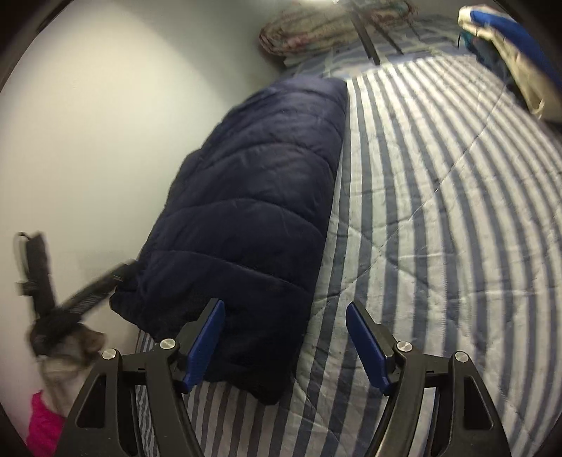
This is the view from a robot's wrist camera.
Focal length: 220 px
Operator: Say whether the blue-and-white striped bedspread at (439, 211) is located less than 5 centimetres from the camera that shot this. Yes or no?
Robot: No
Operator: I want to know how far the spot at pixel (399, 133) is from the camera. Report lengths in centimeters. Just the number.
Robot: 16.6
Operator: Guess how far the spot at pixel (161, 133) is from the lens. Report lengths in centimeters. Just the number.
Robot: 39.9
